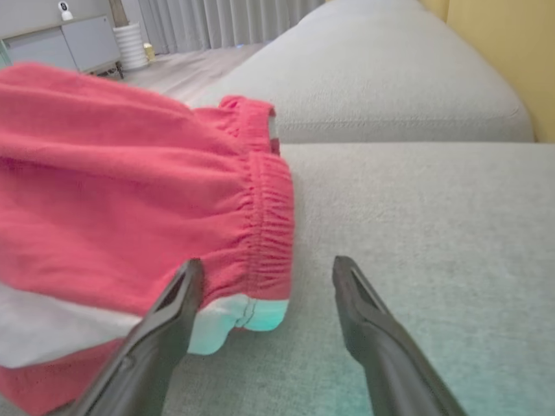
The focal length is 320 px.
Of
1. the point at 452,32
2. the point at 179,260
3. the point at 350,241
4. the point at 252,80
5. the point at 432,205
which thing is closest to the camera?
the point at 179,260

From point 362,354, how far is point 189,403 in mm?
72

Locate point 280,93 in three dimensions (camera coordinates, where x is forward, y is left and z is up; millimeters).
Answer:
(529, -4, 180)

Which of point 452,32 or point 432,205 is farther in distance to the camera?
point 452,32

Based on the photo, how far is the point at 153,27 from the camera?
361.3 centimetres

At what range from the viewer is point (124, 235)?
0.392 feet

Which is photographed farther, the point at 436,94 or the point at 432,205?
the point at 436,94

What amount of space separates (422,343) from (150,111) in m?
0.143

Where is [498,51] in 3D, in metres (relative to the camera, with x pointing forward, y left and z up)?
(0.655, -0.426, 0.302)

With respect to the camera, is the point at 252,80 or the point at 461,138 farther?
the point at 252,80

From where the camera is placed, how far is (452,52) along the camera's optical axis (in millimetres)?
628

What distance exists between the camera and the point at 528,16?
537 millimetres

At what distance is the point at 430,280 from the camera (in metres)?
0.143

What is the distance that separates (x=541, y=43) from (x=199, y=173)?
0.590 metres

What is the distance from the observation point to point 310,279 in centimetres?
15.2

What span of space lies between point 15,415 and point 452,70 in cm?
63.7

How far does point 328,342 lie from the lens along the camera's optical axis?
12.4 cm

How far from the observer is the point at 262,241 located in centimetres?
11.8

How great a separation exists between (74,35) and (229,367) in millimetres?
3008

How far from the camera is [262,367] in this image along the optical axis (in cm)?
11.8

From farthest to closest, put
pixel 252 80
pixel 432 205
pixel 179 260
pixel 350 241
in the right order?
1. pixel 252 80
2. pixel 432 205
3. pixel 350 241
4. pixel 179 260

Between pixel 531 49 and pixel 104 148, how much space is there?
0.641 metres

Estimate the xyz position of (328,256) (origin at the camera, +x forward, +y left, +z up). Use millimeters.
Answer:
(163, -26, -25)
